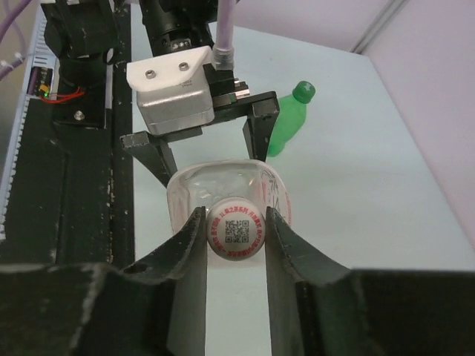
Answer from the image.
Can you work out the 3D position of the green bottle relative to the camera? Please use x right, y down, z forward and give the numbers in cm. (8.0, -9.7, 46.2)
